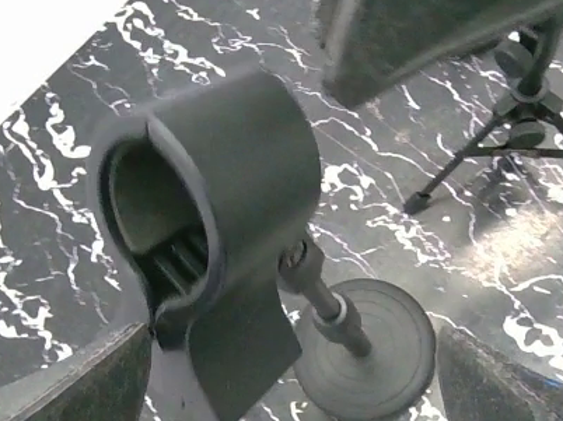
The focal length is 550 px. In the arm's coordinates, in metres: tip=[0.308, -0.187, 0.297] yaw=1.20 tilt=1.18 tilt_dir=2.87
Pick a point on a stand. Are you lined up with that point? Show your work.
Stand: at (363, 368)
Going straight down, the gripper lands at: (382, 402)
Offset right in the picture ≈ -0.013 m
Offset up in the picture ≈ 0.024 m
Picture right, in the arm's axes = (cos(yaw), sin(yaw)) = (cos(1.20), sin(1.20)) = (0.362, 0.932)
Picture up, in the arm's axes = (-sin(yaw), cos(yaw)) = (-0.932, 0.362)
Move = offset right × picture right + offset up × picture up = -0.013 × (0.362, 0.932) + 0.024 × (-0.932, 0.362) = (-0.027, -0.003) m
Target = tip + move = (0.308, -0.187) + (-0.027, -0.003) = (0.281, -0.190) m
Length of the move = √((-0.027)² + (-0.003)²) = 0.027 m
Lined up (within 0.02 m)? 0.027 ≥ 0.02, so no
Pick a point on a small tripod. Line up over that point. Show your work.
Small tripod: at (531, 105)
Going straight down, the gripper lands at: (382, 402)
Offset right in the picture ≈ 0.109 m
Offset up in the picture ≈ 0.175 m
Picture right, in the arm's axes = (cos(yaw), sin(yaw)) = (cos(1.20), sin(1.20)) = (0.362, 0.932)
Picture up, in the arm's axes = (-sin(yaw), cos(yaw)) = (-0.932, 0.362)
Move = offset right × picture right + offset up × picture up = 0.109 × (0.362, 0.932) + 0.175 × (-0.932, 0.362) = (-0.124, 0.165) m
Target = tip + move = (0.308, -0.187) + (-0.124, 0.165) = (0.184, -0.022) m
Length of the move = √((-0.124)² + 0.165²) = 0.206 m
Lined up already (within 0.02 m)? 0.206 ≥ 0.02, so no
